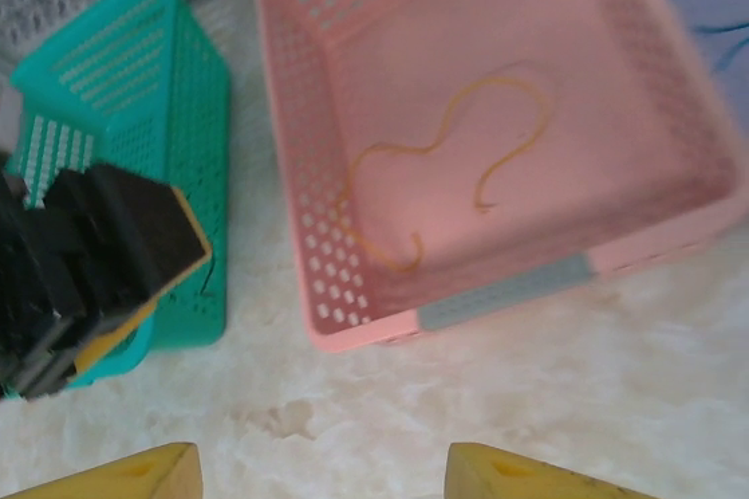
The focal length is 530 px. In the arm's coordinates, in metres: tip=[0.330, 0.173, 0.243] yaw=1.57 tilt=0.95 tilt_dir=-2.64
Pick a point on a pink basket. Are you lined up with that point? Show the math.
Pink basket: at (631, 180)
Spot straight below the gripper: (567, 460)
Gap right in the picture ~ 0.056 m
Gap up in the picture ~ 0.147 m
Picture right, in the arm's axes = (cos(yaw), sin(yaw)) = (cos(1.57), sin(1.57)) = (0.001, 1.000)
Picture up, in the arm's axes = (-sin(yaw), cos(yaw)) = (-1.000, 0.001)
Move = gap right * picture right + gap up * picture up = 0.056 * (0.001, 1.000) + 0.147 * (-1.000, 0.001) = (-0.147, 0.056) m
Goal = tip + move = (0.330, 0.173) + (-0.147, 0.056) = (0.183, 0.229) m
Distance to move = sqrt((-0.147)**2 + 0.056**2) = 0.157 m
Lined up (within 0.02 m)? 0.157 >= 0.02, so no
